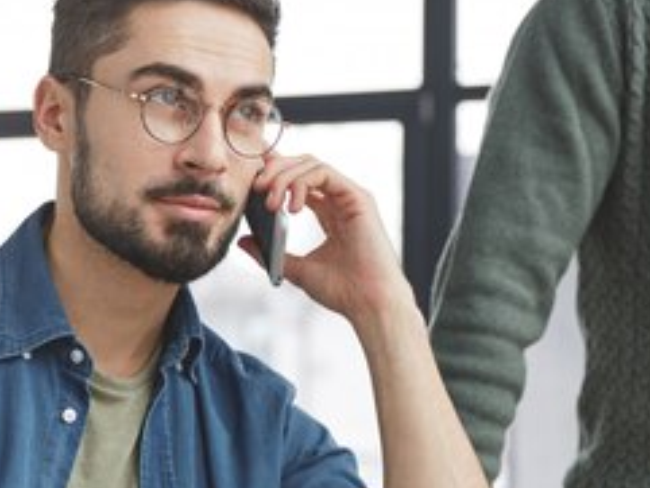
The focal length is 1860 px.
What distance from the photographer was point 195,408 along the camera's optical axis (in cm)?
167

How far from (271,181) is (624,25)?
1.32 ft

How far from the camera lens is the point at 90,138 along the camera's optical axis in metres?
1.71

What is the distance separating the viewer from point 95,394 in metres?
1.64

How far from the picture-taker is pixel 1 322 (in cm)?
158

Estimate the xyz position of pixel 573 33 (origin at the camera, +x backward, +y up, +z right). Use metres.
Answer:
(-1.81, 0.21, 0.24)

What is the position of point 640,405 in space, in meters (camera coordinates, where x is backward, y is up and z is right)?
(-1.79, -0.16, 0.31)

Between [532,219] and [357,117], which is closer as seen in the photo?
[532,219]

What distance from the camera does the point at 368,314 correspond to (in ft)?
5.52

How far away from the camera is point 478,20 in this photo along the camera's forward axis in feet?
12.6

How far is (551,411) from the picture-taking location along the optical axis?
12.2ft

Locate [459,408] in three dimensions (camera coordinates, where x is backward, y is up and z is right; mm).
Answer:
(-1731, -153, 125)

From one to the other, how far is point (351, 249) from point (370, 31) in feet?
7.32

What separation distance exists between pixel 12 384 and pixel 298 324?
234cm

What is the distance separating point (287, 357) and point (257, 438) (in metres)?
2.21

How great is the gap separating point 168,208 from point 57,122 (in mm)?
205

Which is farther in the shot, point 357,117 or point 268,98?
point 357,117

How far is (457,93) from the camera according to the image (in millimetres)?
3817

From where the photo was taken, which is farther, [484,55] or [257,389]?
[484,55]

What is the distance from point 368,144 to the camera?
3.87 metres

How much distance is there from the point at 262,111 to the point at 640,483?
0.51m
